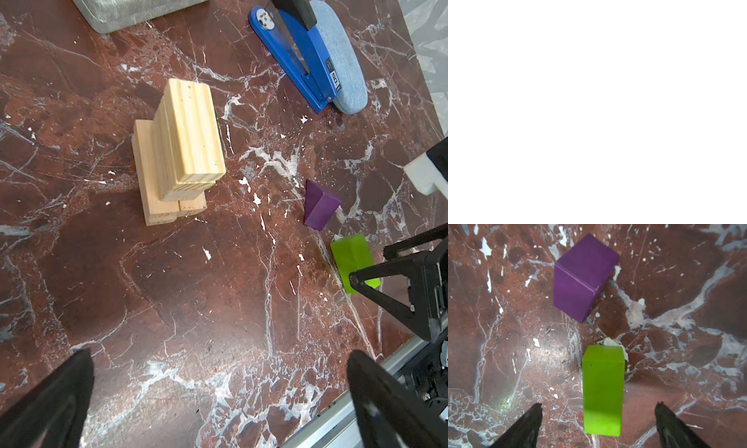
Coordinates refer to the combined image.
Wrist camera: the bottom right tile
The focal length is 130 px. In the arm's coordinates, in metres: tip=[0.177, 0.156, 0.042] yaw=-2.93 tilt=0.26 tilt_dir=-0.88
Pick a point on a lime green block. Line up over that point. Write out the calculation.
Lime green block: at (602, 390)
Going straight down, the gripper lands at: (596, 403)
Error right in the image ≈ 0.004 m
Error up in the image ≈ 0.010 m
Image right, in the arm's axes = (cos(yaw), sin(yaw)) = (cos(-2.93), sin(-2.93)) = (-0.978, -0.210)
Image up, in the arm's axes = (-sin(yaw), cos(yaw)) = (0.210, -0.978)
Move = error right · image right + error up · image up = 0.004 · (-0.978, -0.210) + 0.010 · (0.210, -0.978) = (-0.002, -0.011) m
Target = tip + move = (0.177, 0.156) + (-0.002, -0.011) = (0.175, 0.145) m
Length of the move = √((-0.002)² + (-0.011)²) = 0.011 m
Lined up before the move (within 0.02 m)? 0.011 < 0.02, so yes
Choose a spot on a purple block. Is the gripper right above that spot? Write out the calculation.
Purple block: at (584, 275)
Going straight down, the gripper lands at: (596, 403)
Error right in the image ≈ -0.008 m
Error up in the image ≈ 0.083 m
Image right, in the arm's axes = (cos(yaw), sin(yaw)) = (cos(-2.93), sin(-2.93)) = (-0.978, -0.210)
Image up, in the arm's axes = (-sin(yaw), cos(yaw)) = (0.210, -0.978)
Move = error right · image right + error up · image up = -0.008 · (-0.978, -0.210) + 0.083 · (0.210, -0.978) = (0.025, -0.079) m
Target = tip + move = (0.177, 0.156) + (0.025, -0.079) = (0.202, 0.077) m
Length of the move = √(0.025² + (-0.079)²) = 0.083 m
Lined up (within 0.02 m)? 0.083 ≥ 0.02, so no
